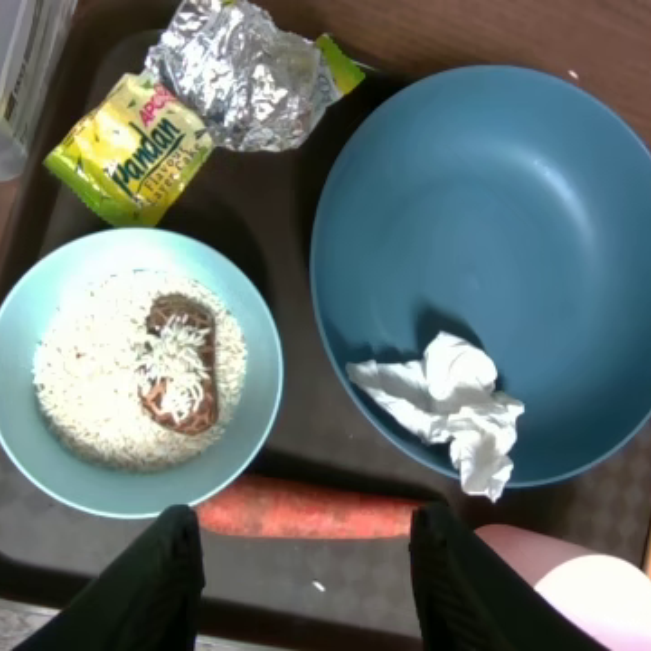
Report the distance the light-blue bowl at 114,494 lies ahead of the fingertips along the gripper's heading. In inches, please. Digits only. 4.8
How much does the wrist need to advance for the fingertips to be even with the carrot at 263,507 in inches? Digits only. 5.3
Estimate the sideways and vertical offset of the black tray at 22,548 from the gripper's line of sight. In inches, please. left by 5.2; down by 5.6
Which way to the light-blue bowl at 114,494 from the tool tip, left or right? left
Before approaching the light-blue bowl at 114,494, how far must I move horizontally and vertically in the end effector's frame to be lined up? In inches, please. left by 3.2; down by 4.1
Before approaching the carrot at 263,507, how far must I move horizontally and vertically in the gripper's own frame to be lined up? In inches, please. left by 0.8; down by 4.7
